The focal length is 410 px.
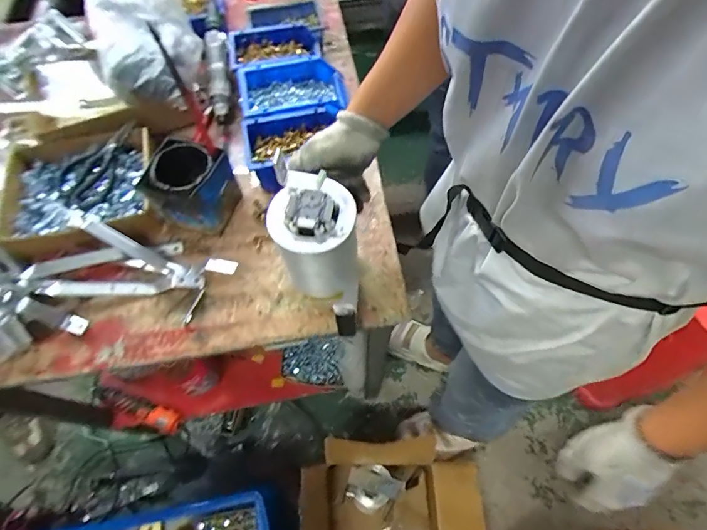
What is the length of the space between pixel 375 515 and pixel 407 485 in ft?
0.385

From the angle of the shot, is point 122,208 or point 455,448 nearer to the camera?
point 122,208

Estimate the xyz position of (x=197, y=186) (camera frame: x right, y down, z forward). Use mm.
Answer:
(-213, -107, 562)

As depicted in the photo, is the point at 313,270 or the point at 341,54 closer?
the point at 313,270

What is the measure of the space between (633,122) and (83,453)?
149.4 cm

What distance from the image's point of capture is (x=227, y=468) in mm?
1160

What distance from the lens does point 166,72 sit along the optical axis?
26.41 inches

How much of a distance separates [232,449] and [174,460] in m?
0.207

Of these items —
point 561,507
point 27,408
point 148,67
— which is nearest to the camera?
point 148,67

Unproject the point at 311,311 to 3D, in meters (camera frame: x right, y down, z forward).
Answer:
(-0.059, 0.065, 0.579)

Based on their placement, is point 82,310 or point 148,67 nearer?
point 82,310

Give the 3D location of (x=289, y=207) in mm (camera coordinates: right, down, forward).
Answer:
(-71, -64, 456)

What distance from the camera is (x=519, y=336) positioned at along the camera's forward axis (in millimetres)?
498

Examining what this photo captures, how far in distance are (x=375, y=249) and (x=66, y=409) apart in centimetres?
71.6

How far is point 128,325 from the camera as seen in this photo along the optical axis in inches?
22.82

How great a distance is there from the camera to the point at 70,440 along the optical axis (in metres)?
1.190

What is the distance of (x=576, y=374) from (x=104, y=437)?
4.215 feet

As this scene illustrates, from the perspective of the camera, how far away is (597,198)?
0.261m

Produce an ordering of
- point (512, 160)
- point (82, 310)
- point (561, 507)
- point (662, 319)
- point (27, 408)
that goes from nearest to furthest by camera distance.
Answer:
point (512, 160) < point (662, 319) < point (82, 310) < point (27, 408) < point (561, 507)

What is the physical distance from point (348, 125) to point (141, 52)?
1.439 feet

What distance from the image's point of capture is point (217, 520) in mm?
903

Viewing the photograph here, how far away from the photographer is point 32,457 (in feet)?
3.913

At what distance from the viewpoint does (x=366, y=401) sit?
1.275 meters
